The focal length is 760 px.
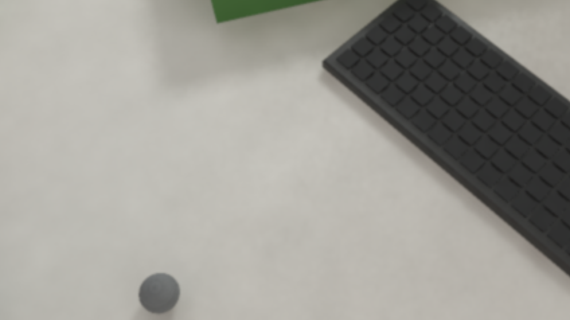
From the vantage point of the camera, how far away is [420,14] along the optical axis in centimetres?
72.0

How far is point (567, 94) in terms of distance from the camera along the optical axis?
0.683 metres

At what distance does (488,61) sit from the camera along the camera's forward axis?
0.687 metres

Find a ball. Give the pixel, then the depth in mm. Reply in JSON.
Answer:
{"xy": [159, 293], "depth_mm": 602}

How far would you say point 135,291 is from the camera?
0.637 meters

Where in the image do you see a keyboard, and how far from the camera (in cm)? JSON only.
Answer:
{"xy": [499, 131], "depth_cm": 65.4}

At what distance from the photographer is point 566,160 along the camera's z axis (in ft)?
2.084

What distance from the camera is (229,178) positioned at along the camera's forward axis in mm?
674
